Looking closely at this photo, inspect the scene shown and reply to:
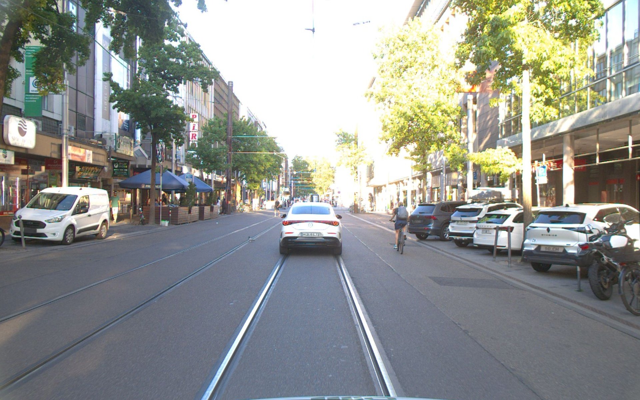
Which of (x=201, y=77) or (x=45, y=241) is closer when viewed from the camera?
(x=45, y=241)

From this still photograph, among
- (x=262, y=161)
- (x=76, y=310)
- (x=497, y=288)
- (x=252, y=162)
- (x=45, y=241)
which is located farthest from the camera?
(x=262, y=161)

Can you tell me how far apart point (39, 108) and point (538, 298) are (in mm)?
23175

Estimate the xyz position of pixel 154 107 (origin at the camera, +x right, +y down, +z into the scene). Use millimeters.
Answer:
(-9138, -4551, 28812)

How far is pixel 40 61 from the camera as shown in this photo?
1630 centimetres

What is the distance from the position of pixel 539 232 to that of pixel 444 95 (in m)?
19.0

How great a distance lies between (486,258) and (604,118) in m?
6.08

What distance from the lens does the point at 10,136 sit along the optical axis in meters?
18.8

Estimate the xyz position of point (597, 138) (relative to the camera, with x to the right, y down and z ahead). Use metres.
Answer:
(10.89, -2.22, 21.57)

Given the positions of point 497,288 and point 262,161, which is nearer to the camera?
point 497,288

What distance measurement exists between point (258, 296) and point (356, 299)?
1572mm

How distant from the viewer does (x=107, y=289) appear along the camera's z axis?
30.5 ft

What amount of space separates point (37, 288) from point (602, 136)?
64.8ft

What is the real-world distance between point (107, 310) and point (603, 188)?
25.0 m

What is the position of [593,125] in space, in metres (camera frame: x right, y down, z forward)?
(9.22, -2.33, 18.46)

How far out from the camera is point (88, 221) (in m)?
19.1

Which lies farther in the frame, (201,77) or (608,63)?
(201,77)

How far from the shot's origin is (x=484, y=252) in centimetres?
1802

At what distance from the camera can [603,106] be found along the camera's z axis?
17628 mm

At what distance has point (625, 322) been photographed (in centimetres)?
777

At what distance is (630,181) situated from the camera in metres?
21.9

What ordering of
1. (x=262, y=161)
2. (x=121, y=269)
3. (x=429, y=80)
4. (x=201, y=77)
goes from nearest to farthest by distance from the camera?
(x=121, y=269) < (x=429, y=80) < (x=201, y=77) < (x=262, y=161)

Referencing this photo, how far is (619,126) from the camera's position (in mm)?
18613
